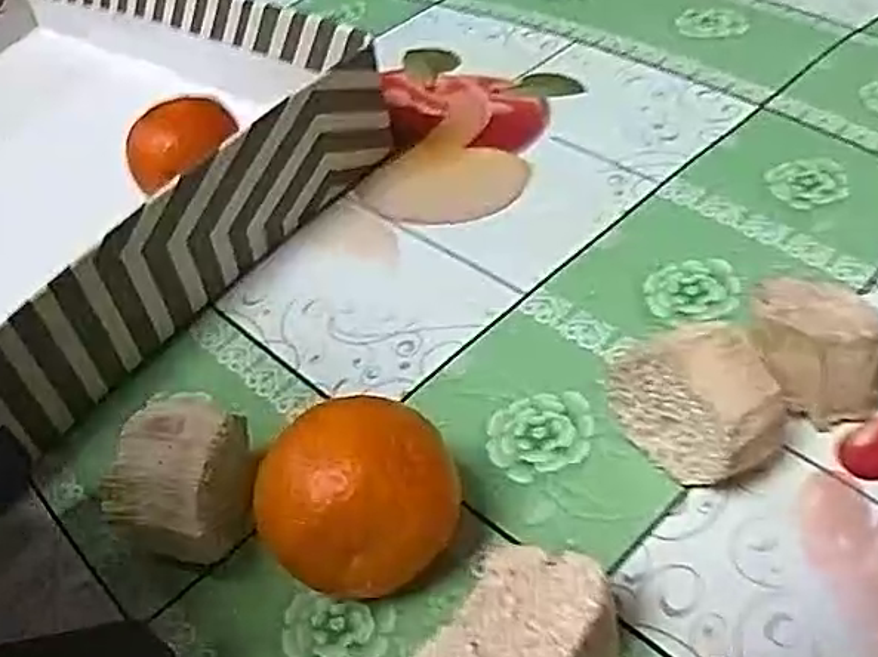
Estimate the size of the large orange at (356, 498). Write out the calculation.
Real size ≈ 3.4 cm
Opposite edges: (285, 569), (432, 423)
Apparent size = √((432 - 285)² + (569 - 423)²) = 207 px
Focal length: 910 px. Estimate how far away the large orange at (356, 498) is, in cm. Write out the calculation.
Depth = focal length × real size / apparent size = 910 × 3.4 / 207 = 14.9 cm
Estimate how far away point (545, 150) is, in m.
0.231
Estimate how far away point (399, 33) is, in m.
0.288
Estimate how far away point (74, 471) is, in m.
0.185
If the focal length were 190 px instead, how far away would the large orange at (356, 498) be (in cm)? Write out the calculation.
Depth = focal length × real size / apparent size = 190 × 3.4 / 207 = 3.1 cm
